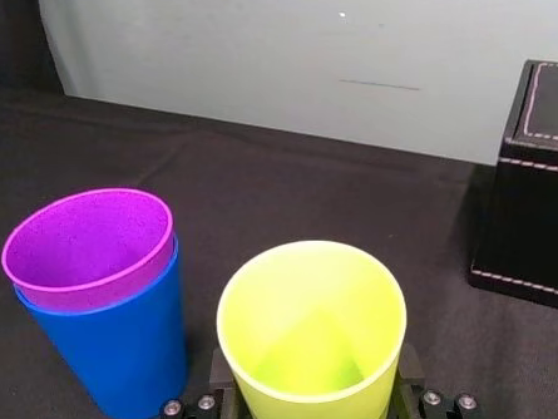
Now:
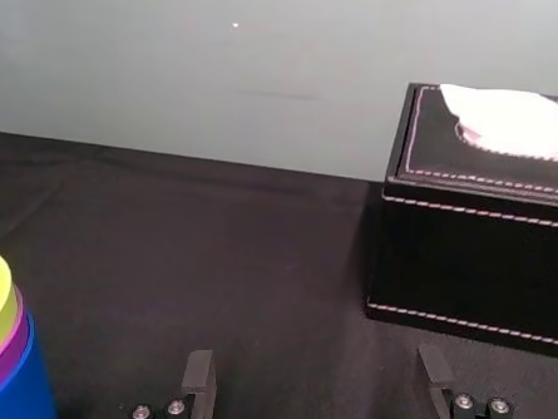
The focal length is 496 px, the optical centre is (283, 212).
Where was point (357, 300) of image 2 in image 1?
[460, 269]
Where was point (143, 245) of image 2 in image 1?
[253, 205]
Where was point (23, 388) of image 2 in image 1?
[168, 289]
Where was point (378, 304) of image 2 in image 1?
[482, 271]
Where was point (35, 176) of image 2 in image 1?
[156, 142]
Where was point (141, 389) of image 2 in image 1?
hidden
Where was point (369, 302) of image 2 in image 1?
[473, 269]
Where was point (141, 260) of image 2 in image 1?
[251, 218]
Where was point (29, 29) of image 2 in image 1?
[150, 18]
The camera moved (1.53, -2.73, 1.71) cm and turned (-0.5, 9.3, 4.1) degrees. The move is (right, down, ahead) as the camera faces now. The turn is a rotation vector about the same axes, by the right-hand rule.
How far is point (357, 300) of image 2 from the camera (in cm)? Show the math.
Match in image 1: (460, 269)
Lens distortion: small
With the camera's turn undone = (460, 269) rotated by (0.5, -9.3, -4.1) degrees = (377, 253)
Parallax in y = 253 - 300 = -47 px
Pixels from centre = 253 - 212 = 41 px
Depth = (focal length · move down - pixels from centre · move ahead) / parallax = (496 · (-2.73) - 41 · 1.71) / (-47) = (-1354.08 - 70.11) / (-47) = -1424.19 / (-47) = 30.3 cm
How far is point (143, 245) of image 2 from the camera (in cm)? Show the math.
Match in image 1: (253, 205)
Lens distortion: small
With the camera's turn undone = (253, 205) rotated by (0.5, -9.3, -4.1) degrees = (170, 206)
Parallax in y = 206 - 245 = -39 px
Pixels from centre = 206 - 212 = -6 px
Depth = (focal length · move down - pixels from centre · move ahead) / parallax = (496 · (-2.73) - (-6) · 1.71) / (-39) = (-1354.08 - (-10.26)) / (-39) = -1343.82 / (-39) = 34.5 cm
